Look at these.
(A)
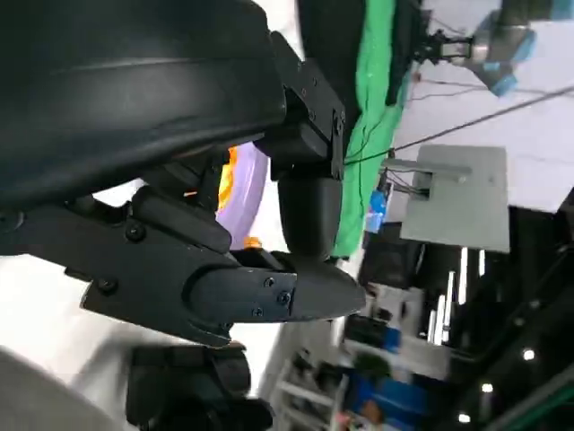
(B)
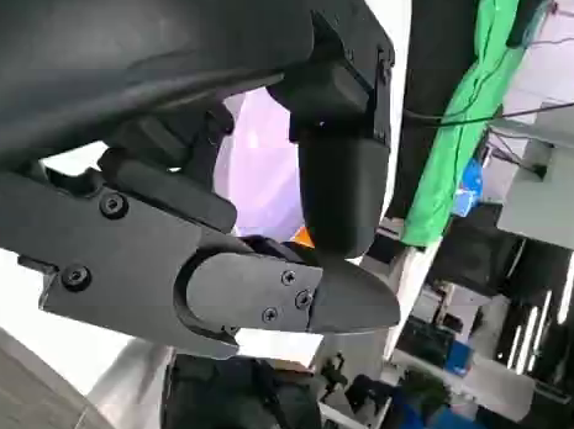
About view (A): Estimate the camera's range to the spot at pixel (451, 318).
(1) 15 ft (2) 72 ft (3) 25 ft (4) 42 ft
1
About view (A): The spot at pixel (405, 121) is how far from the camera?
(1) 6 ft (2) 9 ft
1
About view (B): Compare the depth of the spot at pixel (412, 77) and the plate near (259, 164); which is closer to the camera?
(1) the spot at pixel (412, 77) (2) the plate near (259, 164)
2
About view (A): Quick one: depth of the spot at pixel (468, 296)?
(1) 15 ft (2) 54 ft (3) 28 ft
1
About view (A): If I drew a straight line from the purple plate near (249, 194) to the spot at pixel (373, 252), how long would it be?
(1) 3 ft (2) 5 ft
2
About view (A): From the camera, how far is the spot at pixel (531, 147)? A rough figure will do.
6 ft
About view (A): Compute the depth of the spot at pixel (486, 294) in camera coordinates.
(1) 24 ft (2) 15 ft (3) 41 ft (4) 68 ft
2
